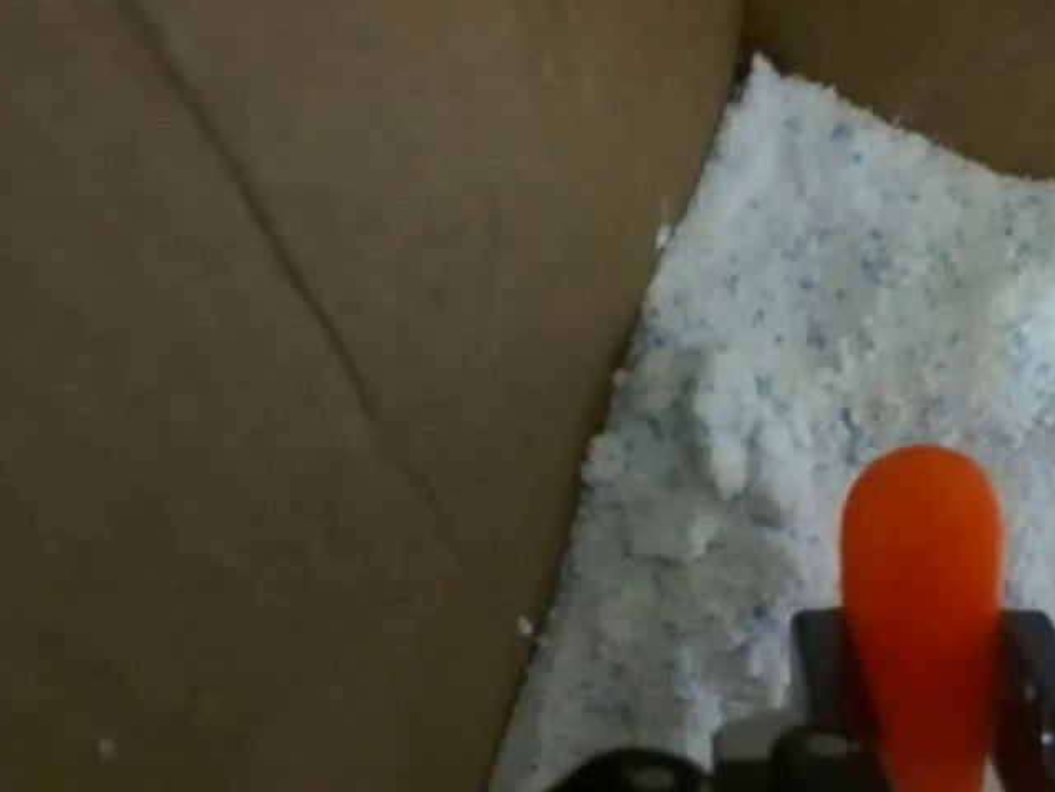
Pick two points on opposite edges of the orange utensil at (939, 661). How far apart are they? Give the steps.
Physical size ≈ 1.9 cm
Edge pixels: (851, 658), (995, 664)
Apparent size = √((995 - 851)² + (664 - 658)²) = 144 px
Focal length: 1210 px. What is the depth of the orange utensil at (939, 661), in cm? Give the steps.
Distance from the camera = focal length × physical size / apparent size = 1210 × 1.9 / 144 = 16.0 cm
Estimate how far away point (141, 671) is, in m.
0.095
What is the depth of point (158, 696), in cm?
9.8
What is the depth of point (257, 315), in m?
0.095
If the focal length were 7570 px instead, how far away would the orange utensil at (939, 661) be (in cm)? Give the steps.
Distance from the camera = focal length × physical size / apparent size = 7570 × 1.9 / 144 = 99.9 cm
